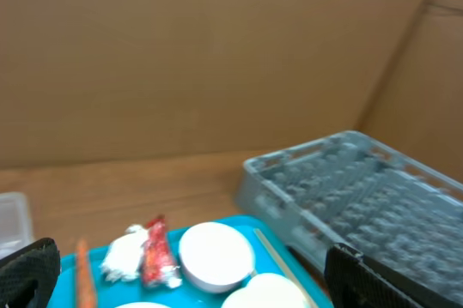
in gripper frame, up/down to the orange carrot stick?
down 26.5 cm
What's the z-distance of the orange carrot stick from the camera?
40.0 cm
How far should the hand move laterally to line up with the red shiny snack wrapper?
left 5.0 cm
